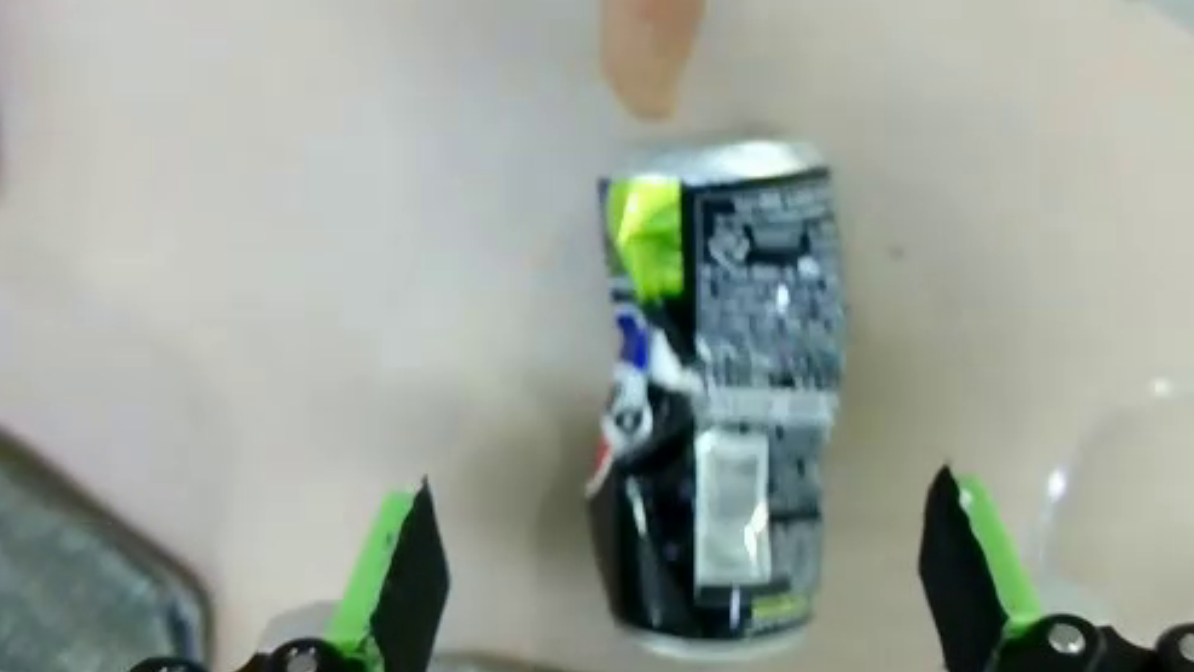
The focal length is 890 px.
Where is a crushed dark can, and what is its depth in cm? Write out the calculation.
Location: (716, 397)
Edge pixels: (609, 391), (838, 400)
Span in pixels = sqrt((838 - 609)^2 + (400 - 391)^2) = 229 px
True span ≈ 5.1 cm
Distance from the camera = focal length * true span / span in pixels = 890 * 5.1 / 229 = 19.8 cm
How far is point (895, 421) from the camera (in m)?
0.23
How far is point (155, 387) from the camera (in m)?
0.23
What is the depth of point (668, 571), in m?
0.18
